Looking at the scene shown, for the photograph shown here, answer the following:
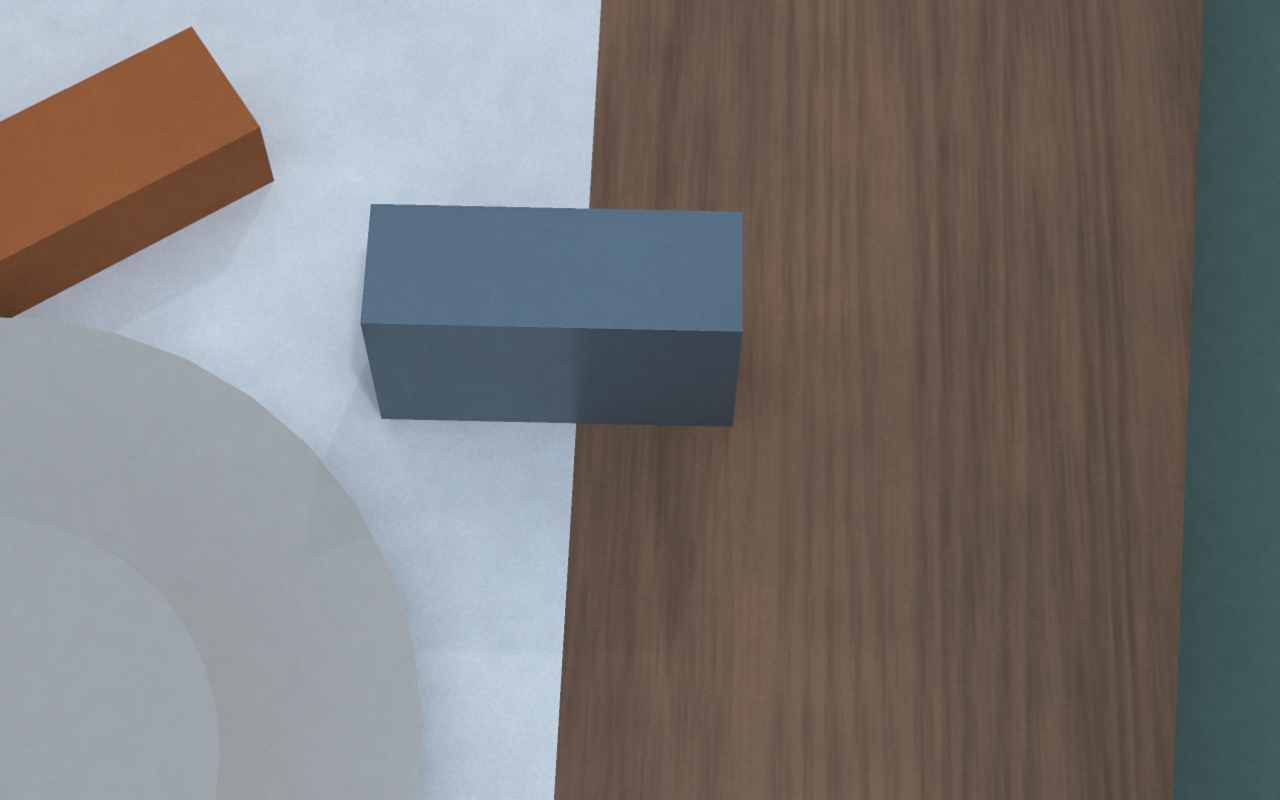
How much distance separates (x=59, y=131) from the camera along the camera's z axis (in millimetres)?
556

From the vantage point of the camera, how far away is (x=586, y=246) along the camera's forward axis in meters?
0.513

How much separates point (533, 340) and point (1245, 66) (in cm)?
18.6

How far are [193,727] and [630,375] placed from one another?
0.427 feet

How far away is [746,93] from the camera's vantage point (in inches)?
23.33

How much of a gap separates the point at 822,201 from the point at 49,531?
21.2 cm

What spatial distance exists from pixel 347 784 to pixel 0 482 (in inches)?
4.63

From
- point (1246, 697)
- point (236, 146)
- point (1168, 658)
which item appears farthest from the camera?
point (236, 146)

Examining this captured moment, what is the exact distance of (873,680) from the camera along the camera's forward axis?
0.519m

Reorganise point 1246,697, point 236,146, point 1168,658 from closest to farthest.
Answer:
1. point 1246,697
2. point 1168,658
3. point 236,146

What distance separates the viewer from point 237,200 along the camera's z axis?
1.893ft

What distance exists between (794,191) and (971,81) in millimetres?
60

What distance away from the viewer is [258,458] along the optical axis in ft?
1.728

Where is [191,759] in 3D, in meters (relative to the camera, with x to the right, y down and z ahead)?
(-0.102, 0.082, 0.506)

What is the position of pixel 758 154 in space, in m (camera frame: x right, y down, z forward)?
(0.031, -0.065, 0.584)

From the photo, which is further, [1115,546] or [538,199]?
[538,199]

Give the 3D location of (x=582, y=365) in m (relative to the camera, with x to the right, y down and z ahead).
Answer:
(-0.014, -0.008, 0.520)

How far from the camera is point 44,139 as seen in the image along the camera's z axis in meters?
0.555

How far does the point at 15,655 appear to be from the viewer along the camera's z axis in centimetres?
51.6

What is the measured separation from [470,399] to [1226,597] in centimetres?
18.3

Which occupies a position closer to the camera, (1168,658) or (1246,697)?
(1246,697)

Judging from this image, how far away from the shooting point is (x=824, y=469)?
543 millimetres
